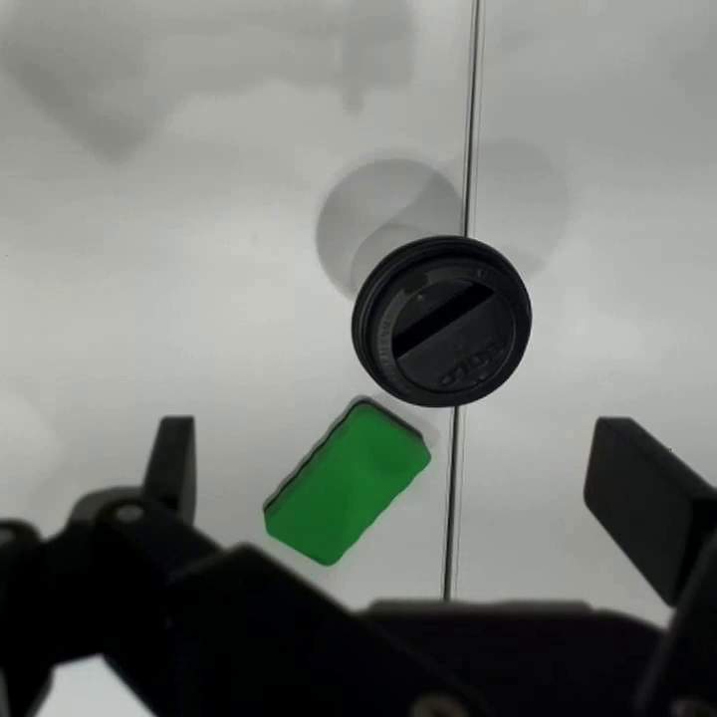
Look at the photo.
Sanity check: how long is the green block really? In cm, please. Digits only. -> 10.5
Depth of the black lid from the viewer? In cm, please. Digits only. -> 31.1
